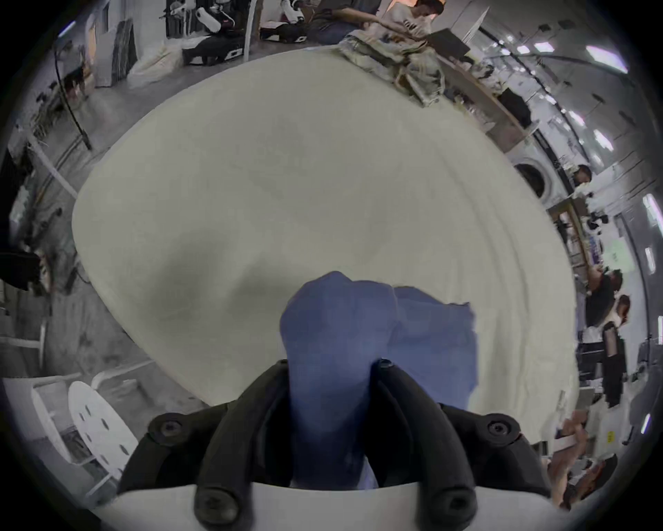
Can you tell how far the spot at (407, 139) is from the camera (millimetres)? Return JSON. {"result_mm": 277}
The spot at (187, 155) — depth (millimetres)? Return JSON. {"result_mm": 167}
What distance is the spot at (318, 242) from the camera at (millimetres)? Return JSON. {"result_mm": 185}
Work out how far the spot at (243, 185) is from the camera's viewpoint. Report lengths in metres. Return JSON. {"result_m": 0.178}
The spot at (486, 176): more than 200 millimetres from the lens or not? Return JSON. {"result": true}
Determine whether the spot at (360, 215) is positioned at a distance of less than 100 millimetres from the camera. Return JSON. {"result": false}
